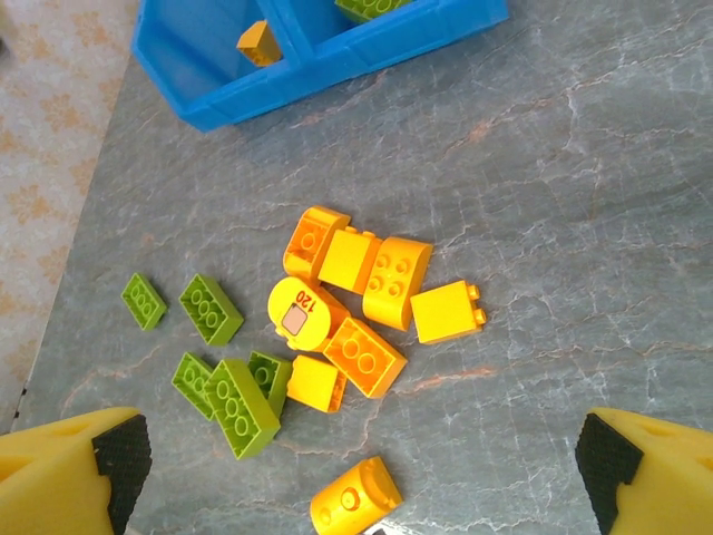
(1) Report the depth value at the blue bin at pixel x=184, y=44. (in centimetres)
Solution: It's 42.0 cm away.
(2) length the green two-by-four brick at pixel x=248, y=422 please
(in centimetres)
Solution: 6.8 cm end to end.
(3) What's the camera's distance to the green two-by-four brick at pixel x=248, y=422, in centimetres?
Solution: 29.7 cm or so.
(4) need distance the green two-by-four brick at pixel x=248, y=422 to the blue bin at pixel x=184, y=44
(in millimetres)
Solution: About 358 mm, straight-line.
